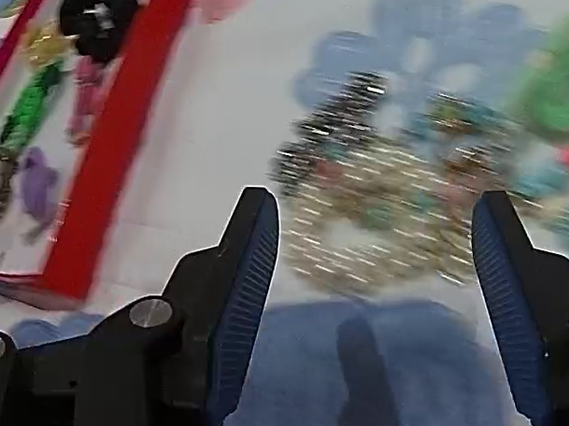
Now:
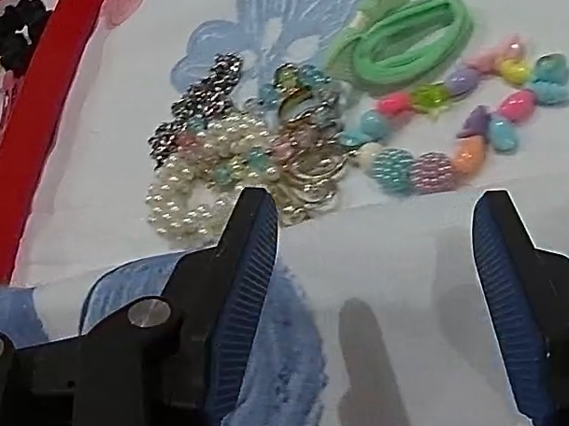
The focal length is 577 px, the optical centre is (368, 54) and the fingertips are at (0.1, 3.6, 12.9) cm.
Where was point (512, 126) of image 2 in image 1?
out of view
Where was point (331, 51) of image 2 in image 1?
[513, 90]
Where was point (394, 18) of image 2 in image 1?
out of view
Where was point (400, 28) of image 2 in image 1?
out of view
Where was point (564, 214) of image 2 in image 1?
out of view
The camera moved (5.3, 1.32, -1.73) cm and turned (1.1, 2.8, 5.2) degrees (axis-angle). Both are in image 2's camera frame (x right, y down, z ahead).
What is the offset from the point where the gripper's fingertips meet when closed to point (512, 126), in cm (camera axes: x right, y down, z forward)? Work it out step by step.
Same point in image 1: out of view, so can't triangulate
Depth: about 17.3 cm
Right of the camera = (x - centre x) * depth / focal length = (512 - 368) * 17.3 / 577 = 4.3 cm
Down from the camera = (y - centre y) * depth / focal length = (126 - 54) * 17.3 / 577 = 2.2 cm
From the fingertips = (right, down, depth) - fingertips = (4.3, 2.2, 17.3) - (0.1, 3.6, 12.9) = (4.2, -1.4, 4.4) cm
Between the fingers? no
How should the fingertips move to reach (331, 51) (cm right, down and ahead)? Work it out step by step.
Same point in image 1: (513, 90)
Lens distortion: small
With the camera's turn undone = (513, 90) rotated by (-1.1, -2.8, -5.2) degrees = (487, 89)
Parallax in x = 487 - 331 = 156 px
Pixels from centre = 487 - 368 = 119 px
Depth = (focal length * move right - pixels from centre * move ahead) / parallax = (577 * 5.3 - 119 * (-1.73)) / 156 = (3058.1 - (-205.87)) / 156 = 3263.97 / 156 = 20.9 cm
Right of the camera = (x - centre x) * depth / focal length = (331 - 368) * 20.9 / 577 = -1.3 cm
Down from the camera = (y - centre y) * depth / focal length = (51 - 54) * 20.9 / 577 = -0.1 cm
From the fingertips = (right, down, depth) - fingertips = (-1.3, -0.1, 20.9) - (0.1, 3.6, 12.9) = (-1.4, -3.7, 8.0) cm
Between the fingers? no
